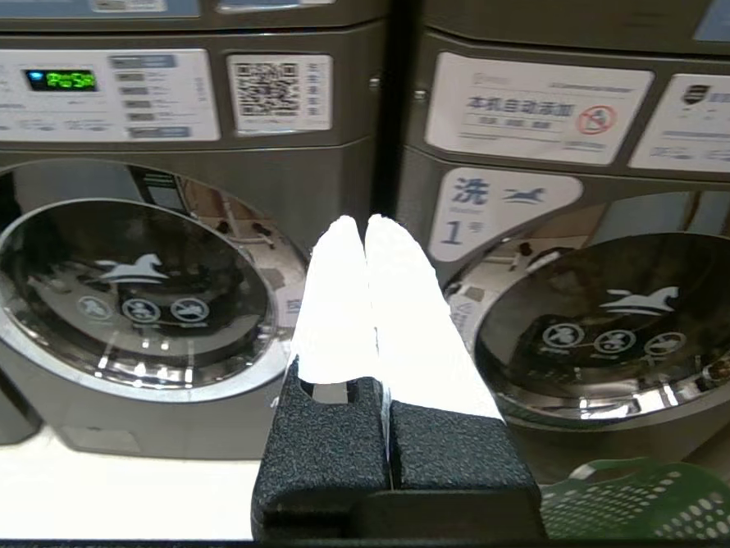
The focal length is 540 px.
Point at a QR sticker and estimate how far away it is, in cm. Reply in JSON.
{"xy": [281, 82], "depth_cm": 55.0}
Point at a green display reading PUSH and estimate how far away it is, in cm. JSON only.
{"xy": [48, 80], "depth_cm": 53.8}
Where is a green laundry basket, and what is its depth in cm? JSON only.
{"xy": [668, 500], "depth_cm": 102.4}
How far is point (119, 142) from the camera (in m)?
0.594
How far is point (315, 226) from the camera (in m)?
0.702
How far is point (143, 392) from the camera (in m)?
0.994
